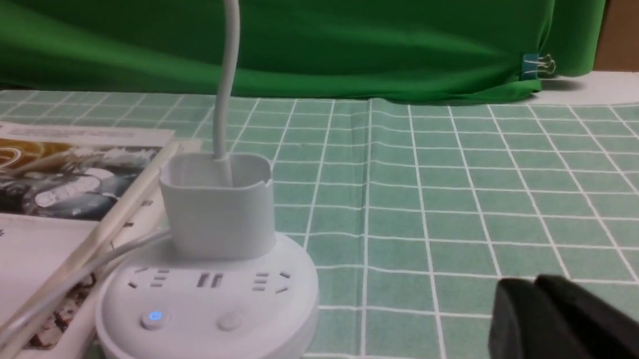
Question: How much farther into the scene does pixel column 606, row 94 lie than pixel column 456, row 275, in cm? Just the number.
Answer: 26.5

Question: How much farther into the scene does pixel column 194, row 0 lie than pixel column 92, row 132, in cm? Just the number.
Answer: 10.7

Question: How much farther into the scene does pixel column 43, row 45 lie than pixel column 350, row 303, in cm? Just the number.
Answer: 27.4

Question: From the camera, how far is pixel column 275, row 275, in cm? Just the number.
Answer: 33.1

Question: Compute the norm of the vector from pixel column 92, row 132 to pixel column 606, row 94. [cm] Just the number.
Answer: 59.5

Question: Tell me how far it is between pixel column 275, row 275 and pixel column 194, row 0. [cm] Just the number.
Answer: 39.5

